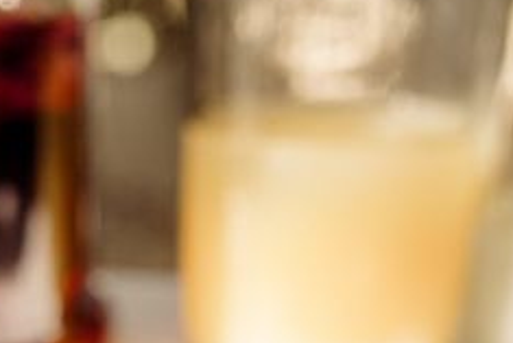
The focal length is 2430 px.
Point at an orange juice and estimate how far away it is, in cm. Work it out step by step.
Position in the image: (330, 237)
Edges: (184, 285), (490, 182)
Size in the image = √((490 - 184)² + (285 - 182)²) = 323 px
Physical size ≈ 12.6 cm
Depth = focal length × physical size / size in the image = 2430 × 12.6 / 323 = 94.8 cm
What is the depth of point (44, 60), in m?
0.91
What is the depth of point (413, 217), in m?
0.93
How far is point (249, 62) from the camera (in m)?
0.96
